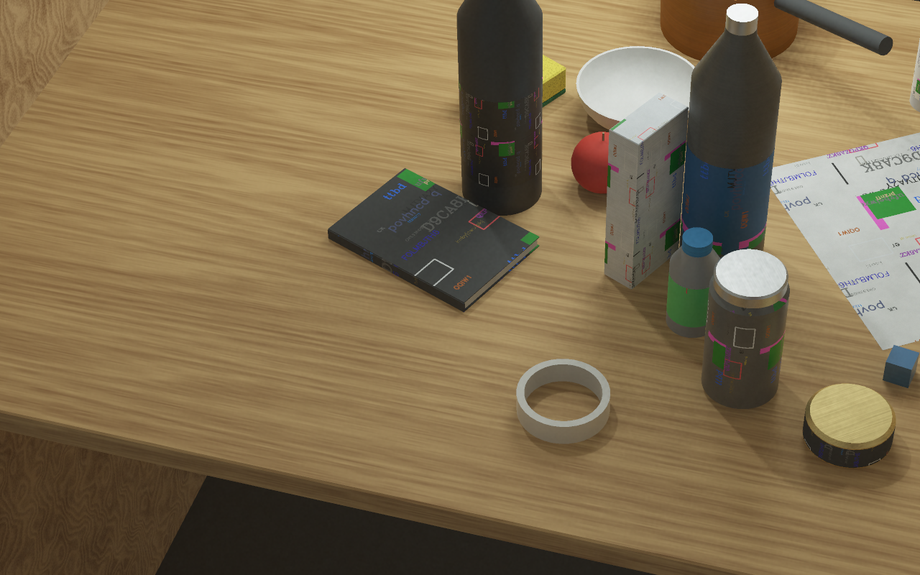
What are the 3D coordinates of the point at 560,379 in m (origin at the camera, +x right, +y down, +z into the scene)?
(0.099, 0.091, 1.945)

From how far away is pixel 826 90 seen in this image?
7.467 feet

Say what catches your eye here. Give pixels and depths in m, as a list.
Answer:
- jar (745, 328): 1.832 m
- bottle (691, 283): 1.937 m

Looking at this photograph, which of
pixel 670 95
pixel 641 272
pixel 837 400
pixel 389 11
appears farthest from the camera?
pixel 389 11

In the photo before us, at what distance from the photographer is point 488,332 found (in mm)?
2000

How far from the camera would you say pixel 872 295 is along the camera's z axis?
202.5 centimetres

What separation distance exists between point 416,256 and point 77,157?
0.432m

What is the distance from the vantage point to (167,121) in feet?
7.429

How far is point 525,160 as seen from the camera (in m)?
2.087

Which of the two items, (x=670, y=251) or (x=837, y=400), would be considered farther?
(x=670, y=251)

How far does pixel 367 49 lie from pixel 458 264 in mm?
414

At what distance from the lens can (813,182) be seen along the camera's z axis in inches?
84.96

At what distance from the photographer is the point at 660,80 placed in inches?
89.45

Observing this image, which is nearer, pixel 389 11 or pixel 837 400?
pixel 837 400

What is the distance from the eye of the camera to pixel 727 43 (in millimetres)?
1875

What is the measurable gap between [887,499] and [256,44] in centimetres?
97.3

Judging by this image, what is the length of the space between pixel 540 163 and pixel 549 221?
0.206 feet

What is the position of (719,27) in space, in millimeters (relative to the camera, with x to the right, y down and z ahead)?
(301, -301, 2279)
